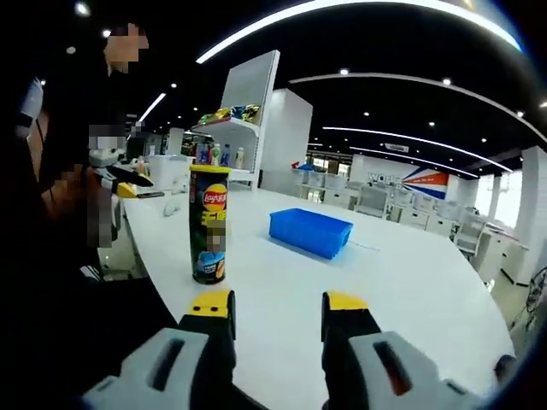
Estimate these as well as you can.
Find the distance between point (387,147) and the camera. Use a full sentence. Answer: The range from the camera to point (387,147) is 15.6ft.
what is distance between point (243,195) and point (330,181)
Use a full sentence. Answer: The actual distance between point (243,195) and point (330,181) is close to 6.2ft.
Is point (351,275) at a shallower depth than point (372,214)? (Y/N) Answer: Y.
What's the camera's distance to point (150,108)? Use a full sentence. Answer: The range from the camera to point (150,108) is 12.0ft.
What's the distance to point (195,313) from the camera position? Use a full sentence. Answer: Looking through the camera, point (195,313) is about 0.2ft away.
